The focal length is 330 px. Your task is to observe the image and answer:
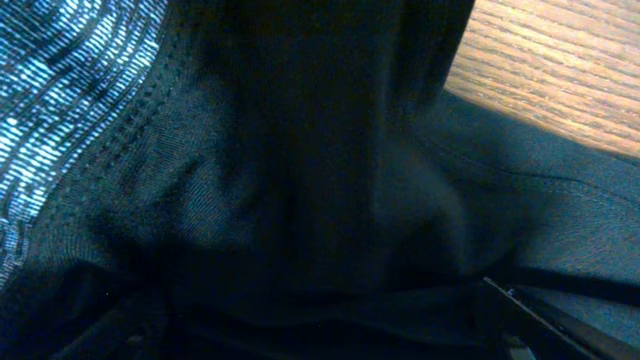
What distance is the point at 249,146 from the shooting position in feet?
0.359

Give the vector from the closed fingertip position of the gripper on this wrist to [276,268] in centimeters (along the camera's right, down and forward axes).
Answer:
(-1.4, -0.5, 1.2)

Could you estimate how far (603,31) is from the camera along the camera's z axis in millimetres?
140

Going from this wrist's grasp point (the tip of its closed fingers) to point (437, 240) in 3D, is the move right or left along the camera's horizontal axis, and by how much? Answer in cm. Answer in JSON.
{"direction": "right", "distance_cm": 4.0}

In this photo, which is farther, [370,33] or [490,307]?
[370,33]

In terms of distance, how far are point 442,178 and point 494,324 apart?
0.051 m

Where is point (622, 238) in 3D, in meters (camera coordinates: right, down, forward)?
(0.113, 0.022, 0.121)

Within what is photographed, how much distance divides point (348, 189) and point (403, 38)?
0.184 feet

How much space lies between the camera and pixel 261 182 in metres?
0.109

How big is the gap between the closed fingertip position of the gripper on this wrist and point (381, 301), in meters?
0.026

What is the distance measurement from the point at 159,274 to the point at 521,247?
0.125 m

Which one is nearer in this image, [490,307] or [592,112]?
[490,307]

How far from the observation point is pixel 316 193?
0.109m

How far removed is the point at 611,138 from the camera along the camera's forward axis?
0.132 m

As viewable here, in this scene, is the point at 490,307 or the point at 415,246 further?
the point at 415,246

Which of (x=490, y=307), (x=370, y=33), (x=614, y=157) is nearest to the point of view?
(x=490, y=307)

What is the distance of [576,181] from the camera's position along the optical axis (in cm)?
12.3

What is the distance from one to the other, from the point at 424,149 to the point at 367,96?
30mm

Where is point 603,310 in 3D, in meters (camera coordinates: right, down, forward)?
(0.104, 0.048, 0.119)

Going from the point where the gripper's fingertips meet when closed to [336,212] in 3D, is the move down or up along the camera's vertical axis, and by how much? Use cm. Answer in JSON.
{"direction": "up", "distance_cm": 2.3}

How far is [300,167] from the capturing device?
109 millimetres

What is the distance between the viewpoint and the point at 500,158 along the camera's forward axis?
4.81 inches

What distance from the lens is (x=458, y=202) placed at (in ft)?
0.383

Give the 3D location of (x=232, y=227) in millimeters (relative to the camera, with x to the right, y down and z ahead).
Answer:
(-29, 15, 104)

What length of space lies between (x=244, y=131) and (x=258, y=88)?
1.6 cm

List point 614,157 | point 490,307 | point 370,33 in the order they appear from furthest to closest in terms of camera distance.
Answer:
point 614,157 → point 370,33 → point 490,307

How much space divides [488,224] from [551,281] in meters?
0.032
